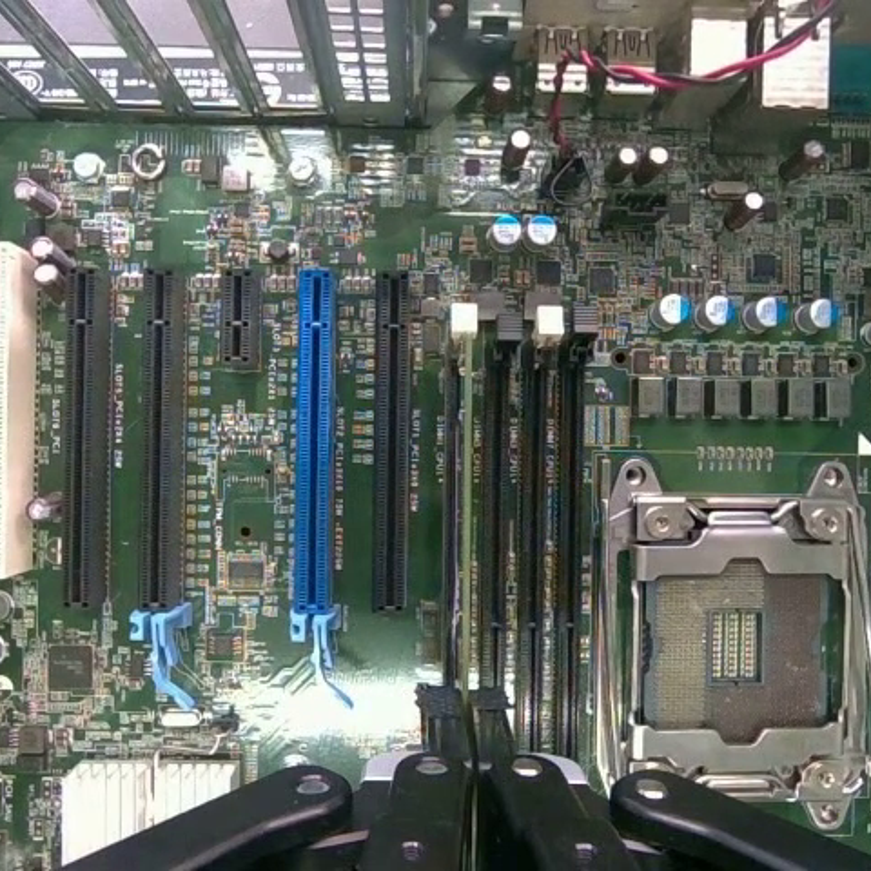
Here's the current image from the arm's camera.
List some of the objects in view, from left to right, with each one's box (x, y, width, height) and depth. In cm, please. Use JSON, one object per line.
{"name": "cylindrical capacitor", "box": [13, 178, 49, 40], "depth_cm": 18.4}
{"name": "black RAM slot", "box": [62, 269, 51, 341], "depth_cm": 19.1}
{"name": "black expansion slot", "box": [140, 269, 47, 339], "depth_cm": 19.1}
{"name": "black RAM slot", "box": [221, 269, 40, 103], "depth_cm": 19.0}
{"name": "black RAM slot", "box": [372, 272, 40, 340], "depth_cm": 19.5}
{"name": "cylindrical capacitor", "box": [486, 214, 37, 40], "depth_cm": 19.0}
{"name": "cylindrical capacitor", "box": [604, 145, 37, 40], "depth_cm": 18.8}
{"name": "cylindrical capacitor", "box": [650, 294, 41, 38], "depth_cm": 19.2}
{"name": "cylindrical capacitor", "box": [693, 296, 40, 36], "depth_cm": 19.2}
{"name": "cylindrical capacitor", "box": [724, 191, 40, 41], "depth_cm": 19.4}
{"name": "cylindrical capacitor", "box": [740, 296, 44, 38], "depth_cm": 19.3}
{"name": "cylindrical capacitor", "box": [778, 140, 48, 41], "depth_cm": 19.0}
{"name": "cylindrical capacitor", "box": [795, 299, 40, 37], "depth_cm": 19.3}

